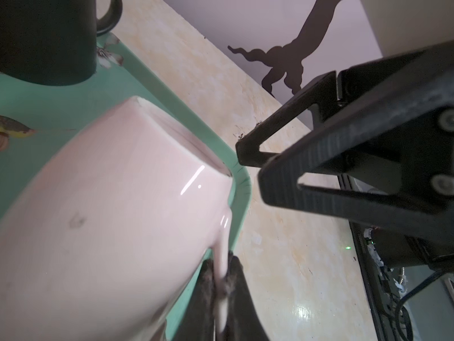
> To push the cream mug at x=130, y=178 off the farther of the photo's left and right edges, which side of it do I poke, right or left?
left
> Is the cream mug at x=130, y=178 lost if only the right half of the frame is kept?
yes
